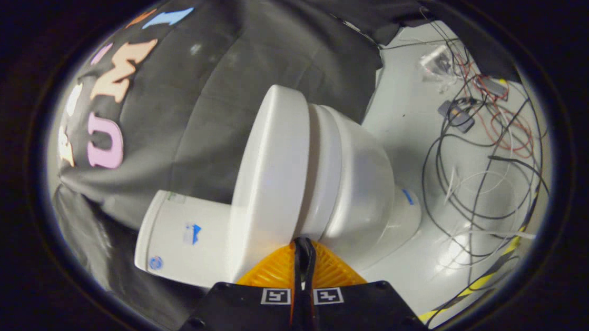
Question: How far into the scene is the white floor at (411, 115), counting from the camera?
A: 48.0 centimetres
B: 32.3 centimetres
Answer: A: 48.0 centimetres

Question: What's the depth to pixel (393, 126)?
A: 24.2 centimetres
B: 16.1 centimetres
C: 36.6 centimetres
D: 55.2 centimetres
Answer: D: 55.2 centimetres

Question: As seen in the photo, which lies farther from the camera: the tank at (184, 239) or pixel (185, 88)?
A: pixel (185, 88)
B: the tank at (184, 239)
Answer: A: pixel (185, 88)

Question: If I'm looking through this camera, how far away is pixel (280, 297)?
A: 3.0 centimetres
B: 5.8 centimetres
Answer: B: 5.8 centimetres

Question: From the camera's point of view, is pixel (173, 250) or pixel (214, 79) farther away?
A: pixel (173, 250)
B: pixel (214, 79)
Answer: B: pixel (214, 79)

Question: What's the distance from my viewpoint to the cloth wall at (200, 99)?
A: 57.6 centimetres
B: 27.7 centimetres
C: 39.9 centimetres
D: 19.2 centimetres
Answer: A: 57.6 centimetres

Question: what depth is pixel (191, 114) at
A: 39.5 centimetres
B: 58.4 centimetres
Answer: B: 58.4 centimetres

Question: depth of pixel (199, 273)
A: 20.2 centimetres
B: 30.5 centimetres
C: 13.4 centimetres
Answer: B: 30.5 centimetres

